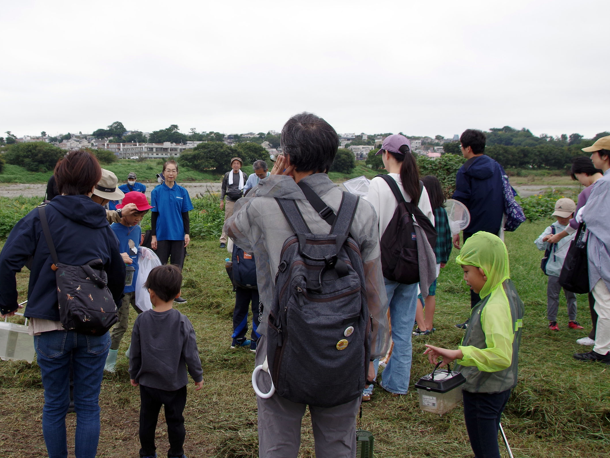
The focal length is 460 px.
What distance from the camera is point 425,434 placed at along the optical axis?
317 centimetres

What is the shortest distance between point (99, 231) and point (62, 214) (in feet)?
0.70

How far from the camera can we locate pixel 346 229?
1701 millimetres

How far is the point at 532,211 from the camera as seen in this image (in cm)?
1839

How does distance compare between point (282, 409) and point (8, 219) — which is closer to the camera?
point (282, 409)

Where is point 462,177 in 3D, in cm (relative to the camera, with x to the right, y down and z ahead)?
(169, -56, 494)

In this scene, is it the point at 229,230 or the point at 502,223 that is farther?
the point at 502,223

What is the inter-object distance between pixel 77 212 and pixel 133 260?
1.70 m

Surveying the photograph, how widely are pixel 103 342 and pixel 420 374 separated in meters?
2.69

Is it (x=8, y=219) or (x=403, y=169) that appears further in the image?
(x=8, y=219)

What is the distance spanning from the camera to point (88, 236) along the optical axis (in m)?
2.45

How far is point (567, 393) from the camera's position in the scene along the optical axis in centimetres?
349

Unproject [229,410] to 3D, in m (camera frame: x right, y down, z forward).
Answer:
(-0.57, 1.37, 3.47)

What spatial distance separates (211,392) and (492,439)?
226 cm

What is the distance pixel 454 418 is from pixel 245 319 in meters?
2.17

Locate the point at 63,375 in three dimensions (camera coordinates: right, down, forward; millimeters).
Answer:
(-1309, 794, 2470)

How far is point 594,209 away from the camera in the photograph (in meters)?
4.18

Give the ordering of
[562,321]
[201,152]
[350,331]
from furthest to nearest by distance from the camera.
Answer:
1. [201,152]
2. [562,321]
3. [350,331]

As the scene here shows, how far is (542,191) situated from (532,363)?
27027 millimetres

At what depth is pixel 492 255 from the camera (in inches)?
90.2

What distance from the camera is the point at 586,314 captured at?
577cm

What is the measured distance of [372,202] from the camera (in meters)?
3.40

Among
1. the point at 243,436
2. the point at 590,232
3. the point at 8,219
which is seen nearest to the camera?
the point at 243,436
